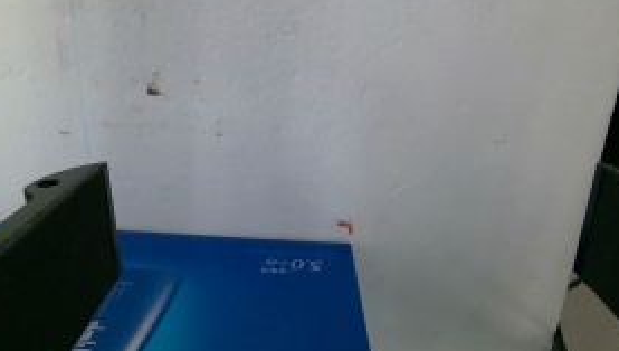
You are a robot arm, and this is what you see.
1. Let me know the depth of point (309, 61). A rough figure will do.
264 mm
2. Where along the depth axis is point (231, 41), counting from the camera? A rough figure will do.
261 mm
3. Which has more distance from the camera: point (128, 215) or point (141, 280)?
Point (128, 215)
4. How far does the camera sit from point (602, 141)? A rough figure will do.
283 mm
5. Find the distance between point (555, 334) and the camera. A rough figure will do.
323 mm
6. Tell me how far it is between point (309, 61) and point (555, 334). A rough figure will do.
241 mm
